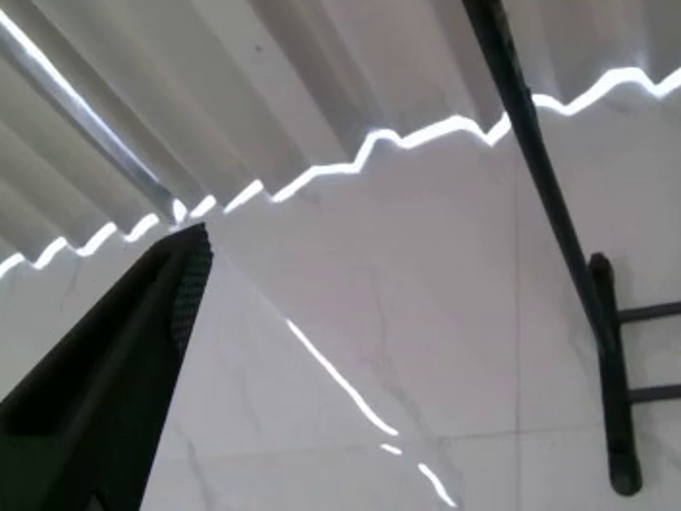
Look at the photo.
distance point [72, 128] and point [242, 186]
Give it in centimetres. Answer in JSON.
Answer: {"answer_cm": 37.8}
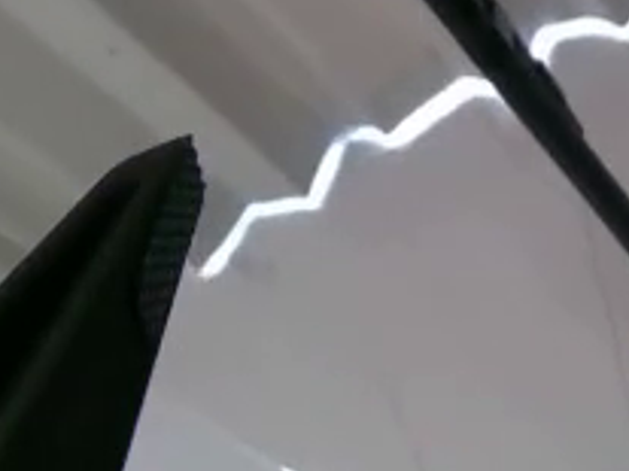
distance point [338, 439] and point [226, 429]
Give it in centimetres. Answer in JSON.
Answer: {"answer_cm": 18.2}
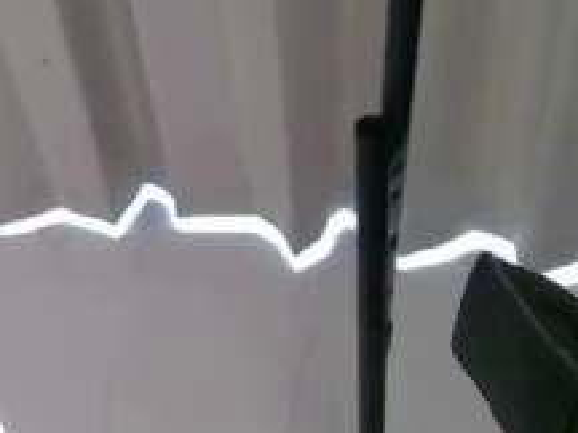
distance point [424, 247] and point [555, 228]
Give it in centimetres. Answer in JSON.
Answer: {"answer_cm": 20.2}
